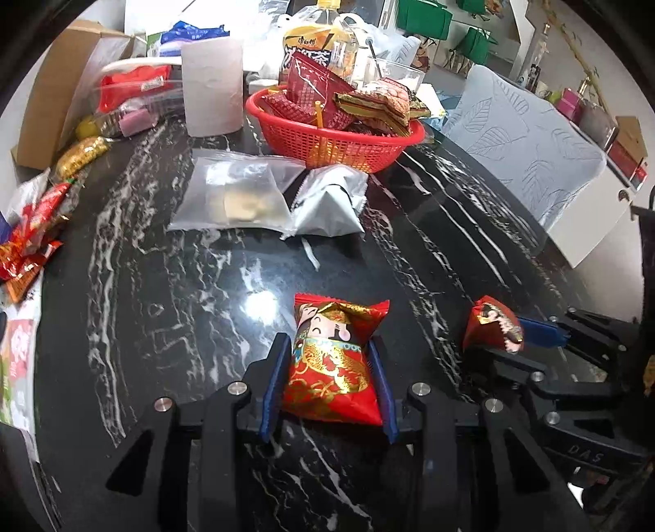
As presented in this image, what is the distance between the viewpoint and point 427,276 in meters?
0.172

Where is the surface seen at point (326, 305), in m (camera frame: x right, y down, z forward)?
(0.000, 0.012, 0.107)

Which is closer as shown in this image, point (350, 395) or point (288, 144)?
point (350, 395)

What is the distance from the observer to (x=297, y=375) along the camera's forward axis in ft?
0.301

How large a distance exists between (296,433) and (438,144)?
0.426m

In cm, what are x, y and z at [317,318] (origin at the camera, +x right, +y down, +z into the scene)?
(-0.4, 1.7, 10.4)

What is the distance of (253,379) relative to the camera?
8.3 centimetres

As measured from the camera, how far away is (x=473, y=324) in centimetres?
12.3

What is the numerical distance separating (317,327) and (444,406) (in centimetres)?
5.8

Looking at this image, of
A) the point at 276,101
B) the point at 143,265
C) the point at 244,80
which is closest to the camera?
the point at 143,265

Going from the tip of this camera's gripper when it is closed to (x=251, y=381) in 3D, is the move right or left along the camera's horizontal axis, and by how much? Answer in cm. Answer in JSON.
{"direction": "left", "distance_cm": 2.7}

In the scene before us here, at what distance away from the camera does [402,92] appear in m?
0.177

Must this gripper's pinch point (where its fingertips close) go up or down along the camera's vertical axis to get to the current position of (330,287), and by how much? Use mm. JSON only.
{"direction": "up", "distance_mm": 29}

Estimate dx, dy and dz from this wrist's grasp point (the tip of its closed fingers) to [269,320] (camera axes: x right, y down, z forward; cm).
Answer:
(-3.2, -1.1, 0.6)

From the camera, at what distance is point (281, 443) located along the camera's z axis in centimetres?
10.0

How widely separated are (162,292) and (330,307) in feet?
0.352

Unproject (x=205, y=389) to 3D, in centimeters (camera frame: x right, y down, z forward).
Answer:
(-6.1, 5.7, 10.8)

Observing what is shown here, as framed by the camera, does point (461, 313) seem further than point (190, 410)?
Yes

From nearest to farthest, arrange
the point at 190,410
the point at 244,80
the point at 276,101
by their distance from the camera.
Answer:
the point at 190,410, the point at 276,101, the point at 244,80

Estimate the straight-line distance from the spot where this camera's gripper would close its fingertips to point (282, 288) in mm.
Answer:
42

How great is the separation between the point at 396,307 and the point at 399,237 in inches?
2.53

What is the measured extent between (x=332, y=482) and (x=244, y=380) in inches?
2.75

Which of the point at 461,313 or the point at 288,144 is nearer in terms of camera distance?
the point at 461,313

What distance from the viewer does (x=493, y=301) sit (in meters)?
0.134

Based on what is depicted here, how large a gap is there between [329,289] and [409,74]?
1.009 feet

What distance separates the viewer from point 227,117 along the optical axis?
241mm

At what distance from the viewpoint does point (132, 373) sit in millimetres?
101
